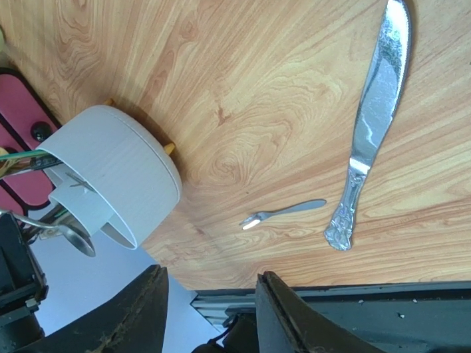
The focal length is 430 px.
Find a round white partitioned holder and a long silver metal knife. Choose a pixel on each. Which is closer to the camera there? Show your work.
Round white partitioned holder: pixel (115, 179), depth ≈ 40.5 cm
Long silver metal knife: pixel (387, 72), depth ≈ 21.8 cm
Depths: 21.8 < 40.5
Closer: long silver metal knife
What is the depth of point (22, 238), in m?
0.447
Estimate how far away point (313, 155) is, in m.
0.315
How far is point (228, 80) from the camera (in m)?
0.314
